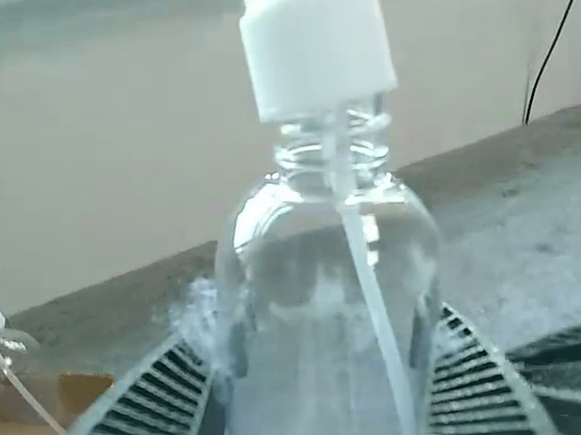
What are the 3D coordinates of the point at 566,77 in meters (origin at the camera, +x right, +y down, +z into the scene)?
(0.357, -0.181, 0.682)

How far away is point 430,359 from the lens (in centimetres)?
9.9

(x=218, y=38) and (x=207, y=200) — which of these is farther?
(x=207, y=200)

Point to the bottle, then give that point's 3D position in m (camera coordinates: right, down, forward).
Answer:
[329, 324], at (0.007, 0.019, 0.090)

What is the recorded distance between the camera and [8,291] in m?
0.438

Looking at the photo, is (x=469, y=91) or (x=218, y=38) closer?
(x=218, y=38)

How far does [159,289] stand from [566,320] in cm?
31.3

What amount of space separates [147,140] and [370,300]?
0.401m

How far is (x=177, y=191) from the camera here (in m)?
0.482

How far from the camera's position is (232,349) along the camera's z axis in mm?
98

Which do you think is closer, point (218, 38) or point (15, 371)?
point (15, 371)

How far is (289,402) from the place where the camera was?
97 millimetres

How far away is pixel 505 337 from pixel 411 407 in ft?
0.862

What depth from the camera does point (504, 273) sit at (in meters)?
0.390

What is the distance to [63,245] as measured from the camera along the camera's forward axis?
1.470 ft

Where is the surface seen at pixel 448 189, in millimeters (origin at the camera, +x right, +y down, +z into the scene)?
(163, -29, 535)

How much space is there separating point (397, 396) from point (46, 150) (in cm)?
40.2

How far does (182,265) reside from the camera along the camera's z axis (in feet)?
1.566
